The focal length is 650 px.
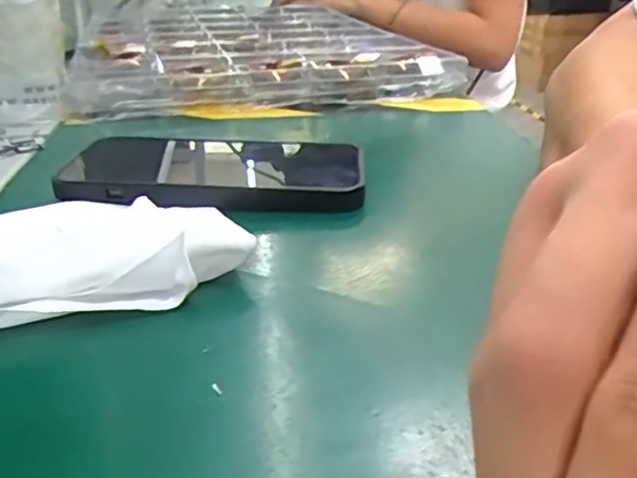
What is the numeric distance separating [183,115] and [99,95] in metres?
0.058

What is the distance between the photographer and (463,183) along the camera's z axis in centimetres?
53.7

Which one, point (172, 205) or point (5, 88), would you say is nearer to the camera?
point (172, 205)

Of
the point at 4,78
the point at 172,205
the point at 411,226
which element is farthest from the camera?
the point at 411,226

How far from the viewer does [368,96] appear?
0.499 meters

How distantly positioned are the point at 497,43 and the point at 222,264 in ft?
2.679

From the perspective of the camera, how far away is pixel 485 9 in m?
0.947

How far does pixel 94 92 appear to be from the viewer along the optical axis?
45.1 centimetres

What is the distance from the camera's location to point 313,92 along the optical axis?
484mm

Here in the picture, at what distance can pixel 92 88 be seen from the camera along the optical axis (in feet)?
1.478

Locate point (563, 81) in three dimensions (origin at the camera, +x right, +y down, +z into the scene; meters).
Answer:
(0.123, -0.079, 0.330)

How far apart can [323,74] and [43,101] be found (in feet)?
0.648

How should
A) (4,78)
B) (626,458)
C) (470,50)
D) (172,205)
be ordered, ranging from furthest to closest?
(470,50) → (4,78) → (172,205) → (626,458)

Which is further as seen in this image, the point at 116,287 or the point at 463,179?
the point at 463,179

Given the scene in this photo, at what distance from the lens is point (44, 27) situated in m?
0.424

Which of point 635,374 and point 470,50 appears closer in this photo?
point 635,374

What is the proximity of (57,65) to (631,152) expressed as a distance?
406 millimetres

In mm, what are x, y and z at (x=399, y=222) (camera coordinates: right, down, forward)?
(65, -14, 529)

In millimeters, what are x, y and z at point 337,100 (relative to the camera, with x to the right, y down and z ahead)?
(14, -103, 489)

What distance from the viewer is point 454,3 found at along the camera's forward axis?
953 mm

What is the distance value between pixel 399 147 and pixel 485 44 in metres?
0.507

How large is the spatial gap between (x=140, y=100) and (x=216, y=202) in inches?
7.55

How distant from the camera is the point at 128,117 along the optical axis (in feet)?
1.494
